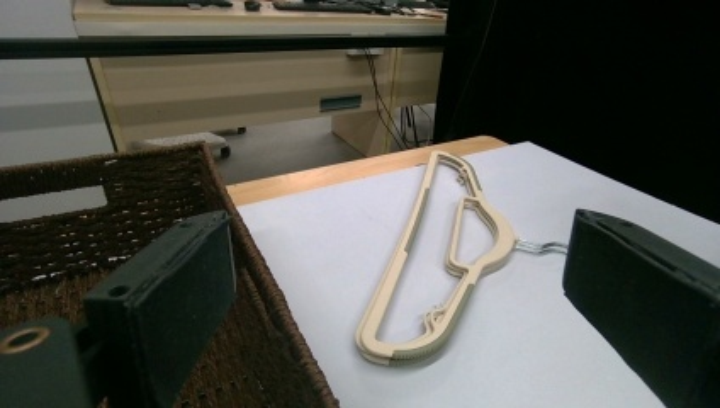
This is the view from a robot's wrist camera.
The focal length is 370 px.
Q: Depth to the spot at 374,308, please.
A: The camera is 0.346 m from the spot at 374,308.
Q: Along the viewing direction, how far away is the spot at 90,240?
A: About 0.345 m from the camera.
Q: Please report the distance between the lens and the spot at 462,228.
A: 0.476 m from the camera.
